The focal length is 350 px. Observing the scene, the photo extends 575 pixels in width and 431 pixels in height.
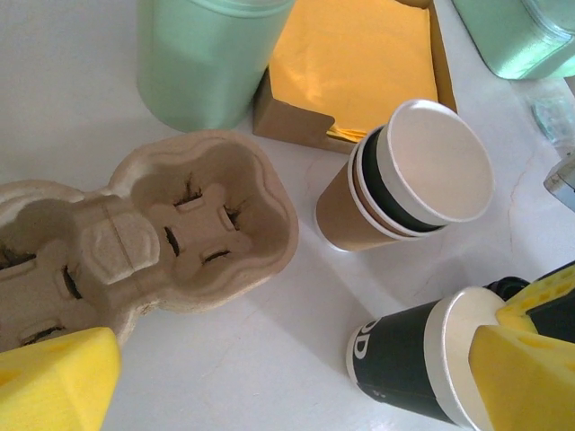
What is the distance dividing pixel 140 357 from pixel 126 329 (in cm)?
8.4

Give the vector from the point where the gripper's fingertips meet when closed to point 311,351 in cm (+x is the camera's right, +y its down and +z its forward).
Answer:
(1.8, 7.8, 19.8)

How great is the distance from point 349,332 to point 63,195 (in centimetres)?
24.0

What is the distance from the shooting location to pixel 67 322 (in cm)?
20.2

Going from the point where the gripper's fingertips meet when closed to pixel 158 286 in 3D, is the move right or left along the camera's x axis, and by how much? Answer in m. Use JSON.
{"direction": "left", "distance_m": 0.072}

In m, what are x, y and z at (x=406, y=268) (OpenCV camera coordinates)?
(0.118, 0.054, 0.352)

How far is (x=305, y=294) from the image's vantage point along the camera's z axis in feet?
1.003

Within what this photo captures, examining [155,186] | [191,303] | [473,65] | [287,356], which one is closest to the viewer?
[191,303]

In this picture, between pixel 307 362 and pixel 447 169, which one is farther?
pixel 307 362

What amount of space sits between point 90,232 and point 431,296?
30.8cm

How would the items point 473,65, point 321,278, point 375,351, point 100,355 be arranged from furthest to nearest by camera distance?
point 473,65 > point 321,278 > point 375,351 > point 100,355

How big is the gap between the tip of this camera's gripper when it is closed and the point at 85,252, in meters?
0.139

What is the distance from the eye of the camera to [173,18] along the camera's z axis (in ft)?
0.689

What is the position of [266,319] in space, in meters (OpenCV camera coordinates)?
(-0.018, 0.085, 0.287)

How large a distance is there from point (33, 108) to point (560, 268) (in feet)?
1.314

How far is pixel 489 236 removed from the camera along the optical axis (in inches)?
16.14

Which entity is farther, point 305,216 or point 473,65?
point 473,65

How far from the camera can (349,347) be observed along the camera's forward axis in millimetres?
299

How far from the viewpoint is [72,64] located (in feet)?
0.975

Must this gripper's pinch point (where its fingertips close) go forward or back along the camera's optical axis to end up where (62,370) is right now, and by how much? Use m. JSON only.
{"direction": "back", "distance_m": 0.020}

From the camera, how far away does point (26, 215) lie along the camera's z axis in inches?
7.29

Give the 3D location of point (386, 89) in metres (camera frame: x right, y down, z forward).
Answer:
(0.104, -0.132, 0.369)

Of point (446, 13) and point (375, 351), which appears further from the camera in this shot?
point (446, 13)

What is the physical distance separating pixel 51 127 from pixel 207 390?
234mm

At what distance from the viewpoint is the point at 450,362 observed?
0.198 m

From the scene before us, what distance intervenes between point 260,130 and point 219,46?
111 millimetres

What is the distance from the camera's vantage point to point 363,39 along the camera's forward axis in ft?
1.241
